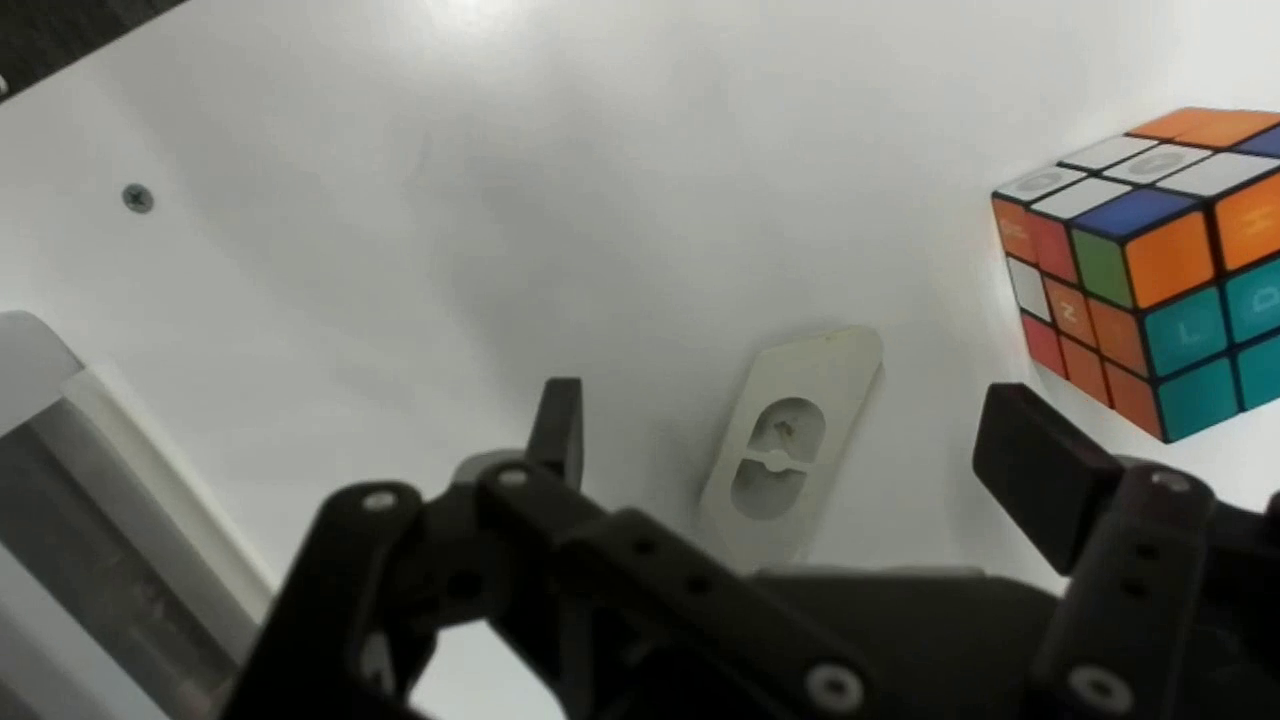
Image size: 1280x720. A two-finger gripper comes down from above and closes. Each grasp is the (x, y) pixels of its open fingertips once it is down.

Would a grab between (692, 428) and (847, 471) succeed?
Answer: Yes

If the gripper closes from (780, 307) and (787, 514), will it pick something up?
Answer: No

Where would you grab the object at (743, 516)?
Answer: [[685, 417], [862, 459]]

